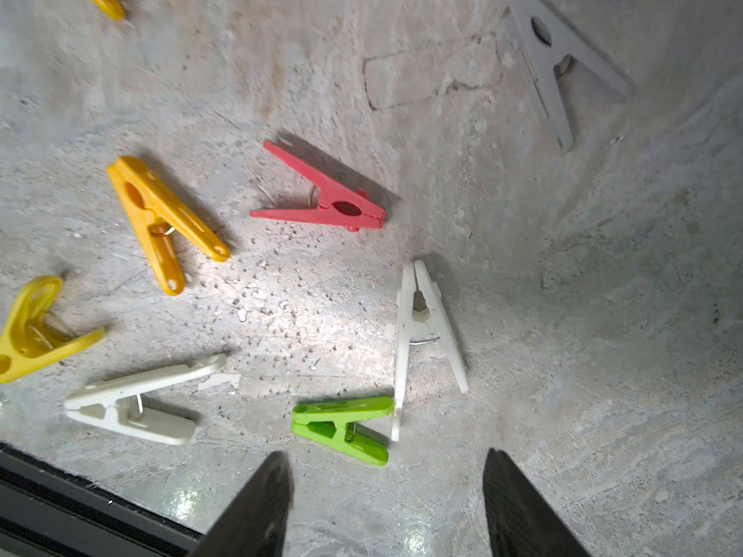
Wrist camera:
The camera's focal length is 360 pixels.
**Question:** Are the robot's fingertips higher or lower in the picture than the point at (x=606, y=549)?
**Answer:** Higher

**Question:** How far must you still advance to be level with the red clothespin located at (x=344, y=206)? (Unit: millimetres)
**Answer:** 81 mm

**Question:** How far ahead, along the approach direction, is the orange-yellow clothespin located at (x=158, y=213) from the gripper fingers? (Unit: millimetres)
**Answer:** 78 mm

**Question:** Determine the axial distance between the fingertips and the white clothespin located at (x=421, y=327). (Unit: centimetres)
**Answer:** 7.5 cm

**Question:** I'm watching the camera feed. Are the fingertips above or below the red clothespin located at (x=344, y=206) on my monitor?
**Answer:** Below

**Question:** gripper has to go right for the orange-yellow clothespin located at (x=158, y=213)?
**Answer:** No

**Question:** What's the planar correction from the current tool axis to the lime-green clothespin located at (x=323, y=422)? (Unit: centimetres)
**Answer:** Left by 2.8 cm, then down by 5.2 cm

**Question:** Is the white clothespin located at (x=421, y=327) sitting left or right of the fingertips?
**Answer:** Right

